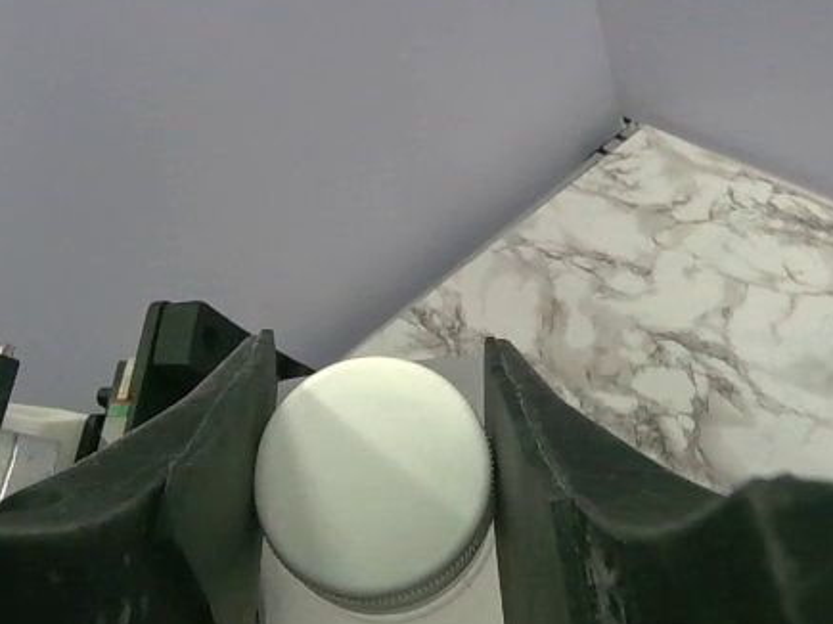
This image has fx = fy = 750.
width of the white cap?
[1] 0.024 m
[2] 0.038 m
[2] 0.038 m

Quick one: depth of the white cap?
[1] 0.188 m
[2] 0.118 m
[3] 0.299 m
[2] 0.118 m

